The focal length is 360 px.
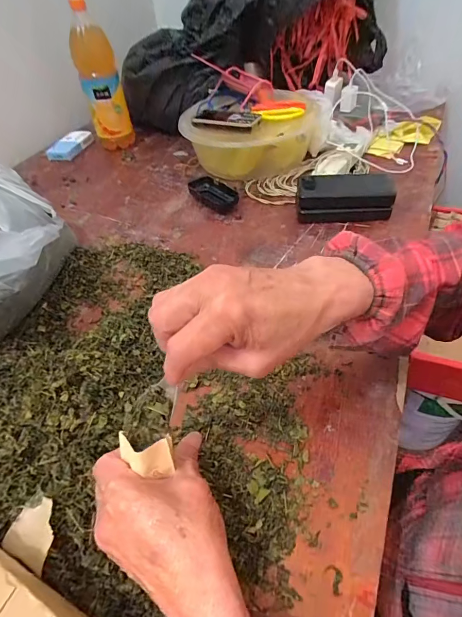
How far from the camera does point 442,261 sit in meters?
0.304

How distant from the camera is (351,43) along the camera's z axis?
823 mm

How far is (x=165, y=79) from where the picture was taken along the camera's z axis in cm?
83.4

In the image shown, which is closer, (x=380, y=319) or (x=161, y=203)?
(x=380, y=319)

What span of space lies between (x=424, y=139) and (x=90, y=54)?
723mm

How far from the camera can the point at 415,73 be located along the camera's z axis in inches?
33.05

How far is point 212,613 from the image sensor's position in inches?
8.35

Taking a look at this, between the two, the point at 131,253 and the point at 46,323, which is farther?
the point at 131,253

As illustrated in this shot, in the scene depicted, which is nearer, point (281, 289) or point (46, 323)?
point (281, 289)

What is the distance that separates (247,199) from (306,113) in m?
0.190

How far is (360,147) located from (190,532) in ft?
2.465

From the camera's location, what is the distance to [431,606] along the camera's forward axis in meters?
0.286

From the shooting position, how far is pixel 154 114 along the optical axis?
3.027 feet

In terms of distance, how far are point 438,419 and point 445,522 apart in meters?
0.743

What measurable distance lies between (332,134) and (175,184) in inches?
13.15

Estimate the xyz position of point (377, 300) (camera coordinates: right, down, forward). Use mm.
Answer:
(113, -6, 277)

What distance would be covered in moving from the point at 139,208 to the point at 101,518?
1.820 ft

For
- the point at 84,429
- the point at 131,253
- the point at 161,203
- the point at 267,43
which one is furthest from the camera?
the point at 267,43

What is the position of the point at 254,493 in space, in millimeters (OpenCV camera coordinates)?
(22, 169, 330)

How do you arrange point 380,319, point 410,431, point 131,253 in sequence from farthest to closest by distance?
1. point 410,431
2. point 131,253
3. point 380,319

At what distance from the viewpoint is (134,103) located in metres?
0.920

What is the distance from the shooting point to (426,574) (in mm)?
306

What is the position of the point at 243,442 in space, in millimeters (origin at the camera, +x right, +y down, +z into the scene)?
(14, 137, 368)
